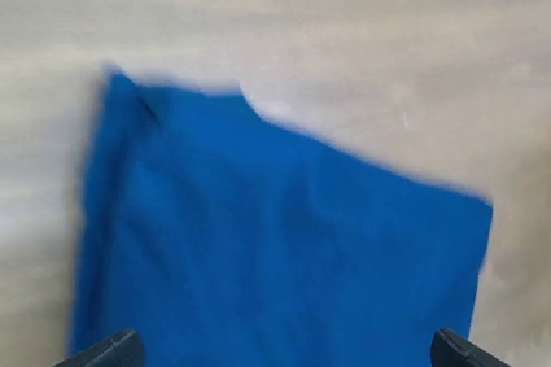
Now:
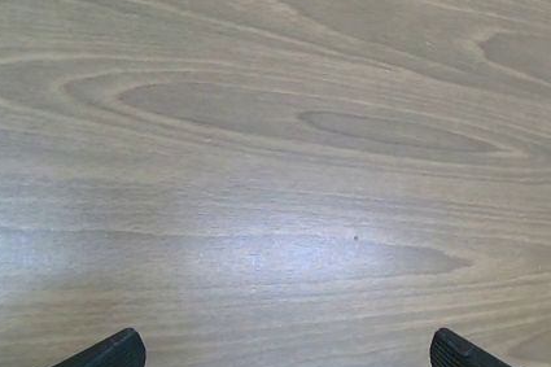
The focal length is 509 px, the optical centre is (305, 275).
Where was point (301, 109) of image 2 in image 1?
out of view
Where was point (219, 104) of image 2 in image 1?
out of view
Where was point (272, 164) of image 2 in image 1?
out of view
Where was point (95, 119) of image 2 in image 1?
out of view
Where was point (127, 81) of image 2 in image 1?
out of view
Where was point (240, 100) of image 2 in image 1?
out of view
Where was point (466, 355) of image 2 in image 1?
on the gripper
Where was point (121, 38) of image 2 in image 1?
out of view
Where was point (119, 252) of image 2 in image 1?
out of view
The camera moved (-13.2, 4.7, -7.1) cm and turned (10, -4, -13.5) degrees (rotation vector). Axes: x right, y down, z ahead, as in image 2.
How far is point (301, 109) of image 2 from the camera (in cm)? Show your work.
Match in image 1: out of view, so can't triangulate
Estimated depth: about 28.4 cm
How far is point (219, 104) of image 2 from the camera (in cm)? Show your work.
Match in image 1: out of view, so can't triangulate
Estimated depth: about 26.3 cm
